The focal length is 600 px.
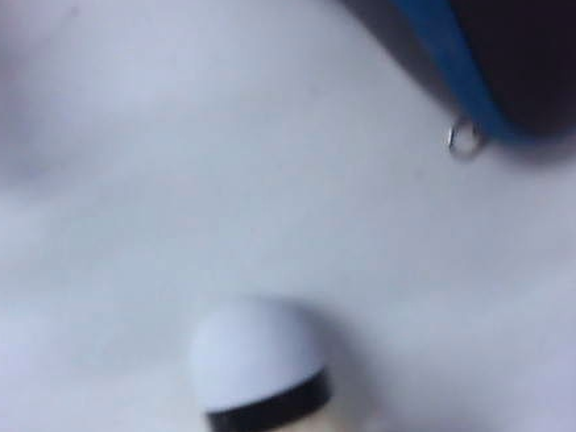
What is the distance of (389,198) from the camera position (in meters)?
0.14

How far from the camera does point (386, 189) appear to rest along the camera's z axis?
136 millimetres

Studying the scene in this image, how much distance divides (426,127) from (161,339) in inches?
2.97

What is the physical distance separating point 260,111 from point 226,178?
16mm

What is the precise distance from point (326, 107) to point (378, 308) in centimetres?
4.8

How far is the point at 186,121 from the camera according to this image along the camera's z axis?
12.6cm

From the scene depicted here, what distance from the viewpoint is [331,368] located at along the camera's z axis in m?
0.14

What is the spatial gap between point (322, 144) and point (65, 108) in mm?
54

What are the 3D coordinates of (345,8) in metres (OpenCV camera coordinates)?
(0.012, -0.044, 0.129)

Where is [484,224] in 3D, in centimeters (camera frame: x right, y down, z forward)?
(4.6, 0.2, 14.2)

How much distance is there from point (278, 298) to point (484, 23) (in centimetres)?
6.9

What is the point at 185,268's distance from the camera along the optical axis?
0.13 metres

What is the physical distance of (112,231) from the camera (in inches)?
4.93

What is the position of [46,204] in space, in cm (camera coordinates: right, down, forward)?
(-4.9, -0.2, 12.2)

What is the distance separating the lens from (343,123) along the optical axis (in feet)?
0.43

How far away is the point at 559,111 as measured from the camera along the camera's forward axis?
4.67 inches

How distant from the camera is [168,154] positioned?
4.95 inches

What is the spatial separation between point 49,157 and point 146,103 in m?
0.02
